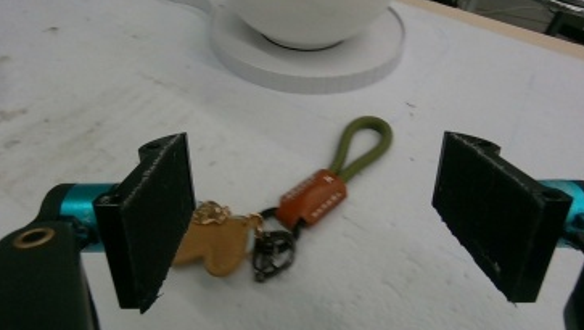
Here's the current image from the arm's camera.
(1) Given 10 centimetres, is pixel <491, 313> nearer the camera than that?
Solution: no
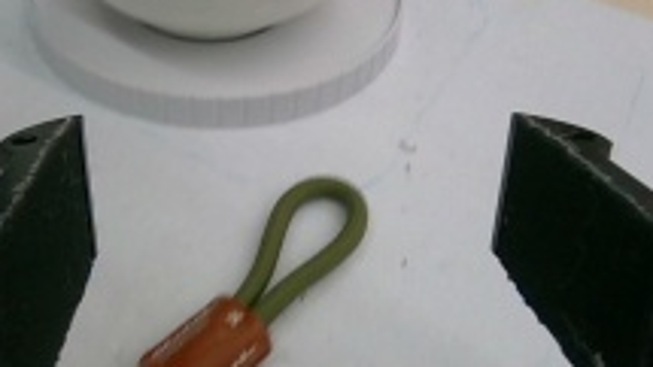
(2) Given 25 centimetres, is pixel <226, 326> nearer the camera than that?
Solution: yes
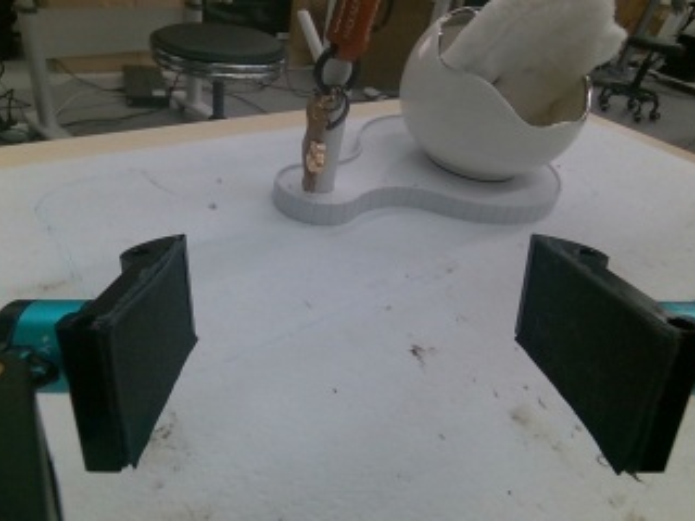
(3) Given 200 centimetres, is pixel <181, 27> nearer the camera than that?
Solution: yes
